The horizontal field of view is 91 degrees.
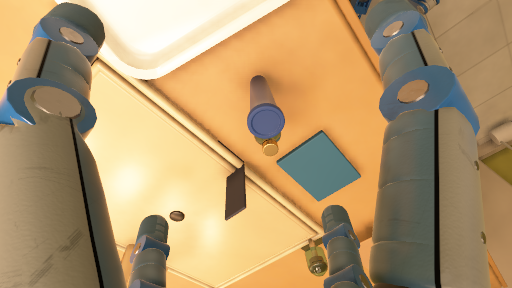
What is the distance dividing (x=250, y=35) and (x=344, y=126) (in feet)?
0.85

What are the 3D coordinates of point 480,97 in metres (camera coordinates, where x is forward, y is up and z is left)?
(1.553, 0.285, -1.378)

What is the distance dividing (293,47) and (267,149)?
17.9 cm

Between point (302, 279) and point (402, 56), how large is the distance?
0.94 m

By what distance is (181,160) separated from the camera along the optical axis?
0.51 m

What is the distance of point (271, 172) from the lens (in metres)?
0.57

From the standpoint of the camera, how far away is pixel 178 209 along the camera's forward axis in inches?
23.48

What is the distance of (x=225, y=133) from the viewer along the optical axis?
50.5cm

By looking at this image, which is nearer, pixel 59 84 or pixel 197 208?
pixel 59 84

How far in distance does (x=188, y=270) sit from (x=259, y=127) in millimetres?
608

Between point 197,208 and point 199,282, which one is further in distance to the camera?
point 199,282

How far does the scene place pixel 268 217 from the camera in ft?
2.08

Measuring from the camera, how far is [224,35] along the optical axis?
37.1 cm

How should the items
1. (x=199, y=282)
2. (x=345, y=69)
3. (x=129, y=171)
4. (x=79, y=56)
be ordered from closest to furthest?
(x=79, y=56) < (x=345, y=69) < (x=129, y=171) < (x=199, y=282)

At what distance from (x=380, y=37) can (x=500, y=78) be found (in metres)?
2.01

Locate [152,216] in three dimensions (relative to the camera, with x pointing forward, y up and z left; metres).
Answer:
(0.166, -0.048, 0.068)

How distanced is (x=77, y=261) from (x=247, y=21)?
1.233ft

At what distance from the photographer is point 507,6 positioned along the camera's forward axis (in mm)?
1261

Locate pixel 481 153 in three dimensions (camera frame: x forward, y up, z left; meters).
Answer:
(1.736, -0.065, -1.547)

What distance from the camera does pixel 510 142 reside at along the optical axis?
5.494 feet

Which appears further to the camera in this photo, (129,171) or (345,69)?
(129,171)

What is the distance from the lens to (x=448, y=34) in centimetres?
132.1

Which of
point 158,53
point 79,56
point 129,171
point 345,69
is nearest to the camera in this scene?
point 79,56
